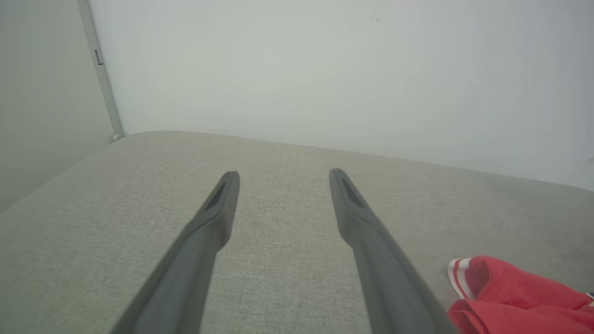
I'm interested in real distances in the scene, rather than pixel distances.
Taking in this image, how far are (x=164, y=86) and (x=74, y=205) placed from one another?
1.442ft

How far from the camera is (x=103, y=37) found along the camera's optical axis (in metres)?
0.556

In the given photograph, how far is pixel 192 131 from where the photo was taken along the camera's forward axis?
26.33 inches

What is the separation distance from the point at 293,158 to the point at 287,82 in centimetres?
25.4

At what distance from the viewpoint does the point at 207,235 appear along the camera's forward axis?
7.2 centimetres

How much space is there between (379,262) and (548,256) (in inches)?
14.33

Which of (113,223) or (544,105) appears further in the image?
(544,105)

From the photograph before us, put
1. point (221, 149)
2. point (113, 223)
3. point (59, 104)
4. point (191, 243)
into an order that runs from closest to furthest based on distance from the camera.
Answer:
point (191, 243)
point (113, 223)
point (221, 149)
point (59, 104)

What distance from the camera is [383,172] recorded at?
0.402 meters

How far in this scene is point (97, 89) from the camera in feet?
1.911

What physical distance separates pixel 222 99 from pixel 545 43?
793mm

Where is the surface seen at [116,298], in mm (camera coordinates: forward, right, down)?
(180, -148, 115)

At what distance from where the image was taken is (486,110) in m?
0.574

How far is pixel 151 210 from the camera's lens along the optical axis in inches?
10.48

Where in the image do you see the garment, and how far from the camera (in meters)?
[511,296], 0.192 meters

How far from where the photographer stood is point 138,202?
0.904 ft

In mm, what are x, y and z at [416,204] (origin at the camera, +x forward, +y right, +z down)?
(326, 171, 66)

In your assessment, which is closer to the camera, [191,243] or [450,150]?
[191,243]
